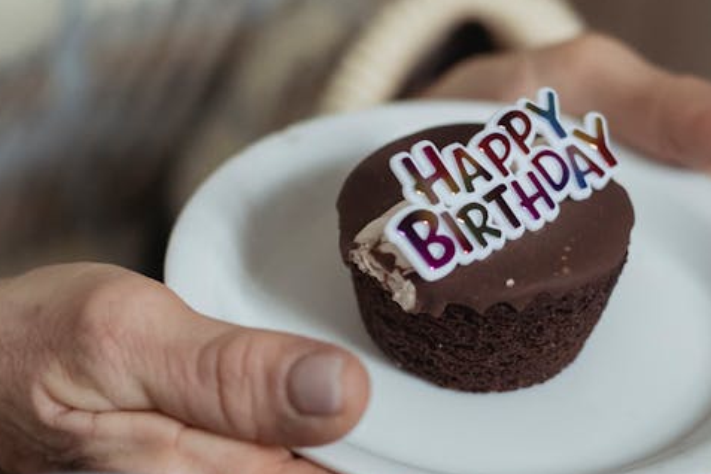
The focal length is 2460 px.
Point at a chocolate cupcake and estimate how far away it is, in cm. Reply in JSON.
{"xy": [483, 251], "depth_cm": 58.6}
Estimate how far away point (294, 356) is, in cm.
54.0
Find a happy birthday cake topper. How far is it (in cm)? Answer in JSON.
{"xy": [495, 184], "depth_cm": 58.5}
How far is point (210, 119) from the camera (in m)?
0.780
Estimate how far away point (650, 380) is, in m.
0.617
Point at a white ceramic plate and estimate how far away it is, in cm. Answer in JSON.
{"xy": [567, 430], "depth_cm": 59.9}
